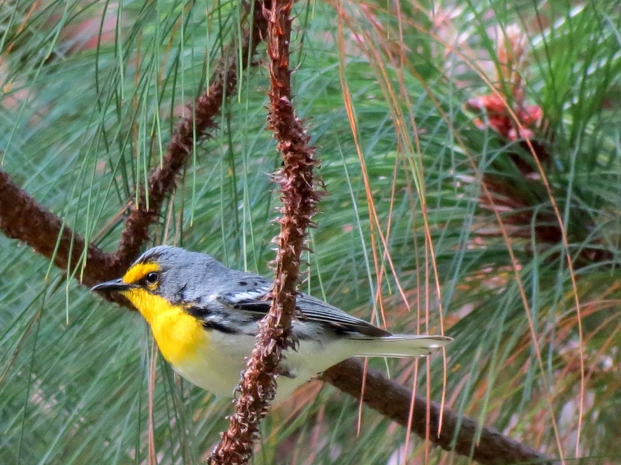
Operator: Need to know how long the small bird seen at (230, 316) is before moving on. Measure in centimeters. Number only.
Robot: 12.3
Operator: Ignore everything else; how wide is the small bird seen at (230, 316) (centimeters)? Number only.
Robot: 4.3
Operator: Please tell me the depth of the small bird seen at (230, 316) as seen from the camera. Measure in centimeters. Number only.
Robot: 45.8
